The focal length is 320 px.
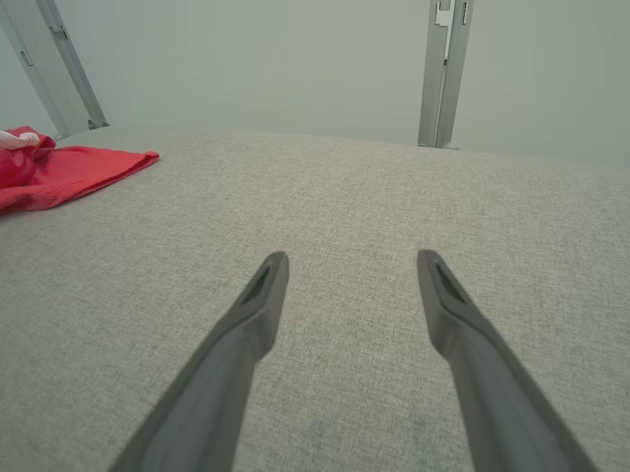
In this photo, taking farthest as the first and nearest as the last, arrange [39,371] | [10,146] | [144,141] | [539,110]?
[539,110], [144,141], [10,146], [39,371]

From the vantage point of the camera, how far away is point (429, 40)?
563 mm

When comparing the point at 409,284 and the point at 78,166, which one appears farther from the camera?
the point at 78,166

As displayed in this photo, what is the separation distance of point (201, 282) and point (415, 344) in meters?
0.140

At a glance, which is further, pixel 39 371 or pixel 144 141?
pixel 144 141

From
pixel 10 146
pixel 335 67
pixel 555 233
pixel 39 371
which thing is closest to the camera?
pixel 39 371

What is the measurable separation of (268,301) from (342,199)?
196 millimetres

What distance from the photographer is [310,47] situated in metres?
0.646

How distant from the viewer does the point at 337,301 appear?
195 millimetres

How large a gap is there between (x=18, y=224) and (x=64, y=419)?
0.786 ft

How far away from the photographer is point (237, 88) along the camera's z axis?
0.754 metres

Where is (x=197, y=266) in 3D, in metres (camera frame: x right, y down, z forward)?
(-0.082, 0.021, 0.232)

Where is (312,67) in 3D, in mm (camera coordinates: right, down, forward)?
(-4, -350, 666)

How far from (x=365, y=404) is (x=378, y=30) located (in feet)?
2.105

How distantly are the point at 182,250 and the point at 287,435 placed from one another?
0.156 metres

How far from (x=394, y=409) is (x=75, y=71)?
1.112 meters

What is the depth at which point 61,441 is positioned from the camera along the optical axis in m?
0.157

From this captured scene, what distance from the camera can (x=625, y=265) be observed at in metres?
0.196

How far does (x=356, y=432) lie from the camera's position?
0.142m

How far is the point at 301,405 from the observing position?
0.154 meters

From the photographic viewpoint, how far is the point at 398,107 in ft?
2.116

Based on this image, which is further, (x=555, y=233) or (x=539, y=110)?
(x=539, y=110)

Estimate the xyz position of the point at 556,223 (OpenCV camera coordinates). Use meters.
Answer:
(0.187, -0.010, 0.234)
